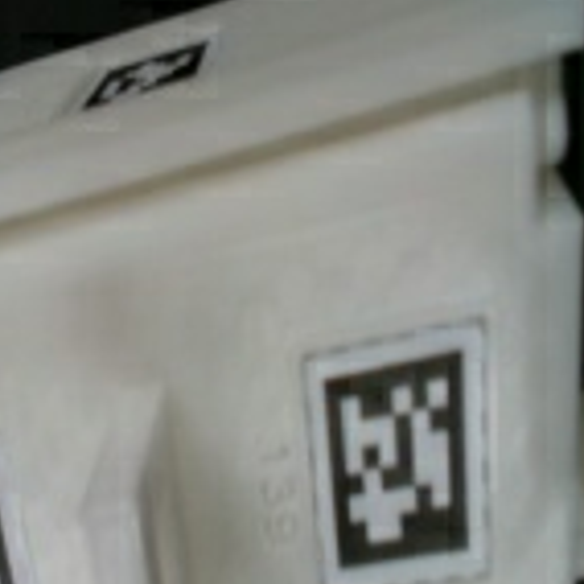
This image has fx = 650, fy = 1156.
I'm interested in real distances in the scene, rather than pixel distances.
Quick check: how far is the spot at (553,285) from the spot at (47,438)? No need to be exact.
~75 mm

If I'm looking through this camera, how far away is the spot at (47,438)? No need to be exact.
~98 mm

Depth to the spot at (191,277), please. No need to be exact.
~92 mm

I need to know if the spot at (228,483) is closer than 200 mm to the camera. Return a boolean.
true

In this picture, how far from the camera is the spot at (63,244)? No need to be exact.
~91 mm

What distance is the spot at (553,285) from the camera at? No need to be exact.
~91 mm

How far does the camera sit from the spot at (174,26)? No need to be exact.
~131 mm

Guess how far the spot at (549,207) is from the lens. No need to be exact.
~90 mm

